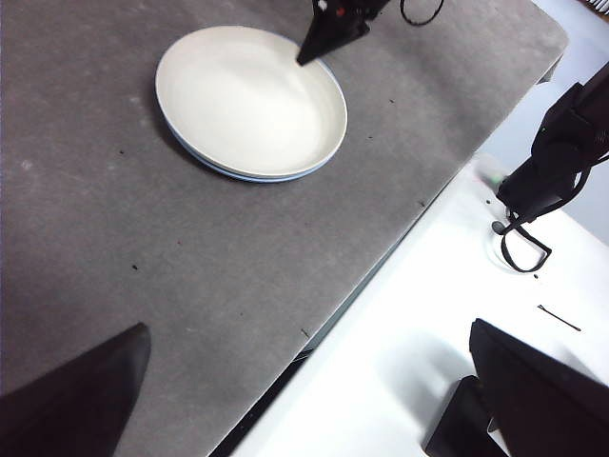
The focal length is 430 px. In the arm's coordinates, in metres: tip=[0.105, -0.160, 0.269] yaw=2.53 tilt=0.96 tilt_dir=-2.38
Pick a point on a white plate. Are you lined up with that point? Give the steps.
White plate: at (259, 114)
Spot straight below the gripper: (225, 444)
Error right in the picture ≈ 0.002 m
Error up in the picture ≈ 0.332 m
Picture right, in the arm's axes = (cos(yaw), sin(yaw)) = (cos(2.53), sin(2.53)) = (-0.819, 0.574)
Picture up, in the arm's axes = (-sin(yaw), cos(yaw)) = (-0.574, -0.819)
Move = error right * picture right + error up * picture up = 0.002 * (-0.819, 0.574) + 0.332 * (-0.574, -0.819) = (-0.192, -0.271) m
Goal = tip + move = (0.105, -0.160) + (-0.192, -0.271) = (-0.087, -0.431) m
Length of the move = sqrt((-0.192)^2 + (-0.271)^2) = 0.332 m
Lined up (within 0.02 m)? 0.332 >= 0.02, so no
